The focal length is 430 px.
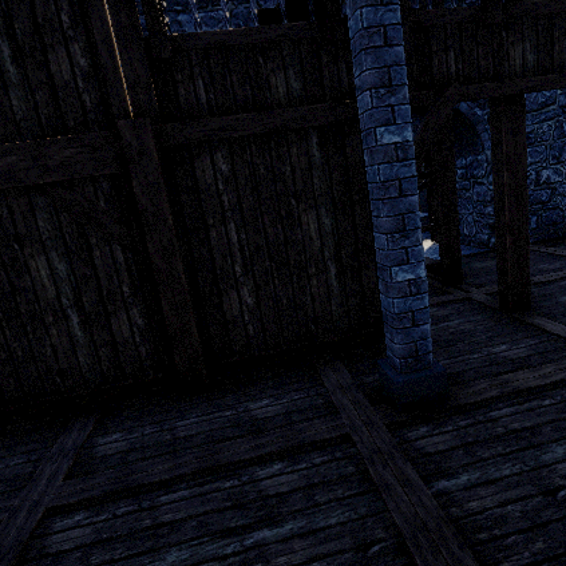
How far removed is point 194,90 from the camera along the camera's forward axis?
4.90 m

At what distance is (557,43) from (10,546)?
7.73m

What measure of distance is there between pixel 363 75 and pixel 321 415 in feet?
10.6

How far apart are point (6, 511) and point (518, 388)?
4766 mm

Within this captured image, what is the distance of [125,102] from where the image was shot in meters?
4.79

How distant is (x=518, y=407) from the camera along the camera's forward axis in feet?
12.7

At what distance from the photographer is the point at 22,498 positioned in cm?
391

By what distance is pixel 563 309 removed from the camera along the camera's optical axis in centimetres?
592

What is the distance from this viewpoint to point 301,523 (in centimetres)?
302

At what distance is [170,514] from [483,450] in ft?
8.36

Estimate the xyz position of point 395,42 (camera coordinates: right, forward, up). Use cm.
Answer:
(93, 348, 198)

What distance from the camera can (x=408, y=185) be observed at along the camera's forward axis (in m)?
3.73

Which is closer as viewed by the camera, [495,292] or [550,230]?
[495,292]

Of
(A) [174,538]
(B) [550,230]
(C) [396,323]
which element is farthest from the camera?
(B) [550,230]

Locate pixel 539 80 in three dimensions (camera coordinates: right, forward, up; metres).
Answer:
(3.30, 5.28, 2.59)

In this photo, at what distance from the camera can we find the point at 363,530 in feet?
9.37

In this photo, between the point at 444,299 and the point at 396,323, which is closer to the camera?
the point at 396,323

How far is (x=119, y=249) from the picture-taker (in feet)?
16.8

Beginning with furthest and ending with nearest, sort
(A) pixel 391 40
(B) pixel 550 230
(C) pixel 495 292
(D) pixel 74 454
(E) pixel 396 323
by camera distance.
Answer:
(B) pixel 550 230, (C) pixel 495 292, (D) pixel 74 454, (E) pixel 396 323, (A) pixel 391 40

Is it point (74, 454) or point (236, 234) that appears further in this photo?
point (236, 234)

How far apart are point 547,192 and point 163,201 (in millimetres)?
9569

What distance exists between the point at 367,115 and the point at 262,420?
314 cm

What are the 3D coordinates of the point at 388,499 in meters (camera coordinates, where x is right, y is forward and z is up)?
(0.77, 3.03, -1.57)
